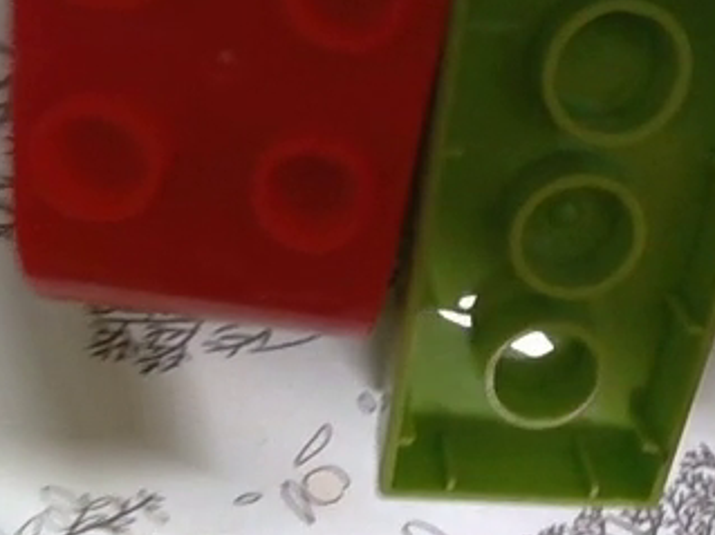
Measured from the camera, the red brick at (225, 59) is 66 millimeters away.
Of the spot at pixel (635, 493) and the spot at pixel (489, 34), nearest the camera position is the spot at pixel (489, 34).
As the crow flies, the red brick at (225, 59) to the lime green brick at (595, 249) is 40 millimeters.
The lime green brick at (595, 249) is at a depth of 84 millimeters.
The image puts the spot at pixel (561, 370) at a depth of 93 millimeters.
